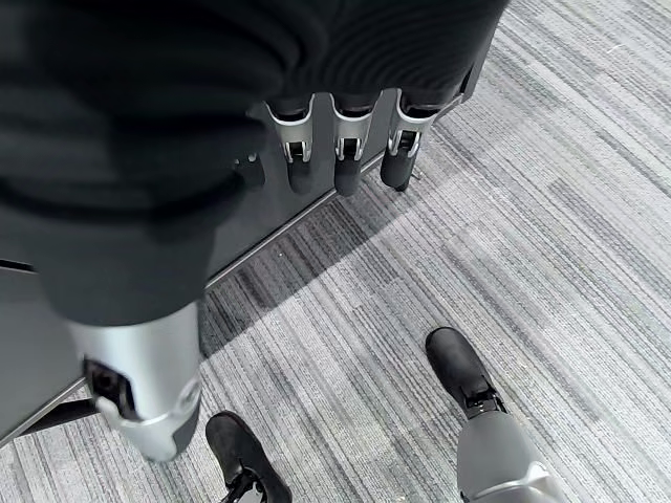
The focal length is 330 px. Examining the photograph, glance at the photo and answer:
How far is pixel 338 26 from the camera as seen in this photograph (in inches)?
2.41

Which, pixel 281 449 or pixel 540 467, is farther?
pixel 281 449

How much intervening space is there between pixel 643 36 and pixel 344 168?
81.7cm

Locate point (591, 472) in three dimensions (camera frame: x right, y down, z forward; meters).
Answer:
(0.387, 0.291, 0.458)

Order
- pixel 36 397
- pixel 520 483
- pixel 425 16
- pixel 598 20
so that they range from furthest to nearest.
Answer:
pixel 598 20
pixel 36 397
pixel 520 483
pixel 425 16

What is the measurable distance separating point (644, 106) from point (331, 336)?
676mm

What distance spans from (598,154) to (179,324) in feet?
2.372

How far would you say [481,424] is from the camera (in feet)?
1.259

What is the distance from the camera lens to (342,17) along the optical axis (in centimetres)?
6.0

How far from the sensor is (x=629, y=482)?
1.467 feet

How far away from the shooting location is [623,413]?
1.528ft

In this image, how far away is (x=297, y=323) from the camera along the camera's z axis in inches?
22.33

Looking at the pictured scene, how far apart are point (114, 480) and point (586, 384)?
77.0cm

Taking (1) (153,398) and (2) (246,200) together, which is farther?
(2) (246,200)

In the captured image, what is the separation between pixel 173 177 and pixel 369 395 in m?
0.533

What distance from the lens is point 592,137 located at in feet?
1.829

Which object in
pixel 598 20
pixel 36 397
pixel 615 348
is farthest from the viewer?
pixel 598 20

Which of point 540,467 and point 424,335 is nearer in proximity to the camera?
point 540,467

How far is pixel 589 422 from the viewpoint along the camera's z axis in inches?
18.54

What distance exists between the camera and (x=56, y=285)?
6.0cm

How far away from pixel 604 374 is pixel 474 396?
0.204 metres

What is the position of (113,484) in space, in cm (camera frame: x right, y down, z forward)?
(-34.9, 36.7, 55.0)

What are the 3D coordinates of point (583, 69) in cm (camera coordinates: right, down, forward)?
(48.2, -36.3, 58.9)
